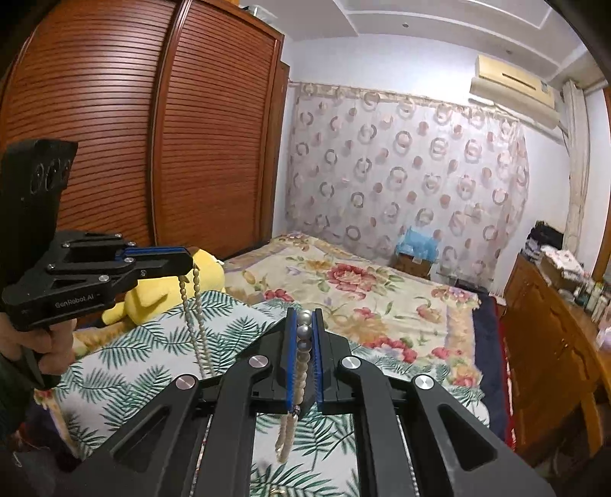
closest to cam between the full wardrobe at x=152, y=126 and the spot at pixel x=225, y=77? the full wardrobe at x=152, y=126
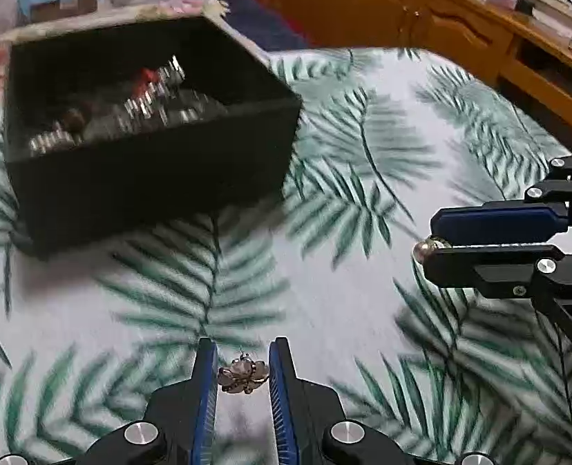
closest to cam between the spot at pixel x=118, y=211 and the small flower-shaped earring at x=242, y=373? the small flower-shaped earring at x=242, y=373
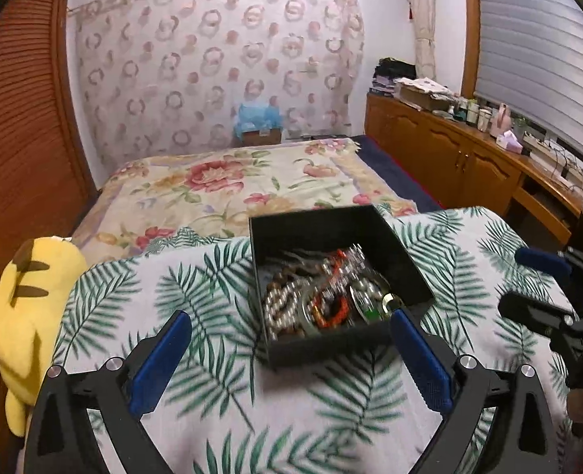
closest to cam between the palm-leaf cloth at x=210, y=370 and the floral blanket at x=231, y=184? the palm-leaf cloth
